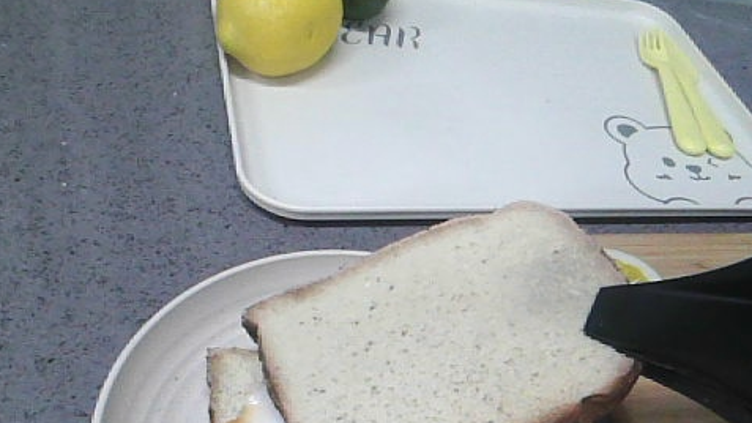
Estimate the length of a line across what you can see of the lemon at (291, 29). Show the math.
Physical size ≈ 7.2 cm
Edges: (216, 29), (339, 29)
Size in the image = 339 - 216 = 123 px
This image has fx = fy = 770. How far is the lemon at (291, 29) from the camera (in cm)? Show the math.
Distance from the camera = focal length × physical size / size in the image = 770 × 7.2 / 123 = 45.1 cm
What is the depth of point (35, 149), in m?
0.399
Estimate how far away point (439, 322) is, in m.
0.293
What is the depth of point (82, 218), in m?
0.376
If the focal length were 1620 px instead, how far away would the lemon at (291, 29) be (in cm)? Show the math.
Distance from the camera = focal length × physical size / size in the image = 1620 × 7.2 / 123 = 94.8 cm
